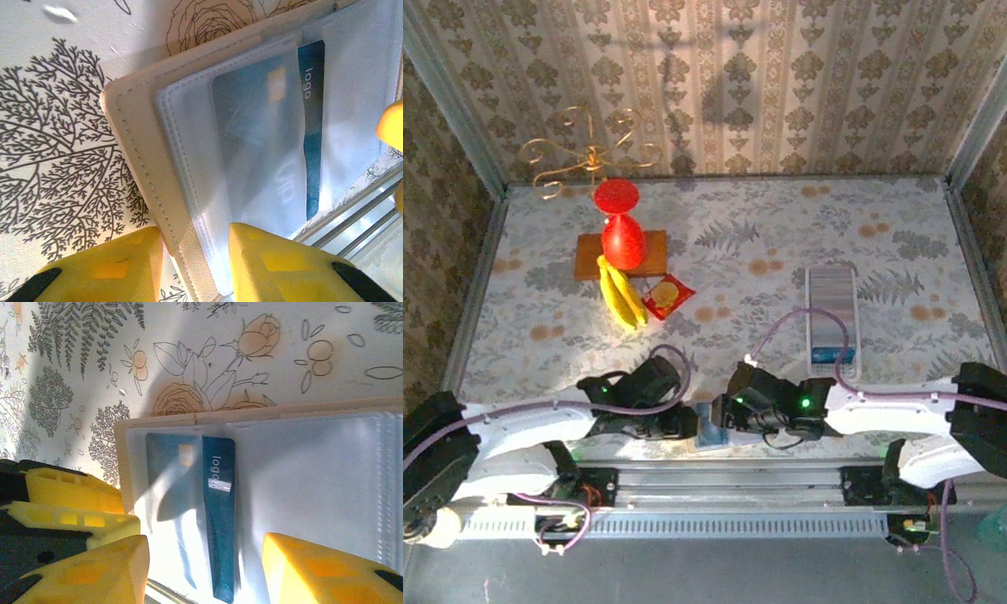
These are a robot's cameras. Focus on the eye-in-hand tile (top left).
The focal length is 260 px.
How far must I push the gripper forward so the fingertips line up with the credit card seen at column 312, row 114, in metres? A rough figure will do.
About 0.03 m, forward only.
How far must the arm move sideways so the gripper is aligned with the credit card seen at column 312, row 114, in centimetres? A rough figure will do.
Roughly 5 cm to the right for the credit card seen at column 312, row 114.
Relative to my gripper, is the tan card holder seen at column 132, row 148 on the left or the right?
It's left for the tan card holder seen at column 132, row 148.
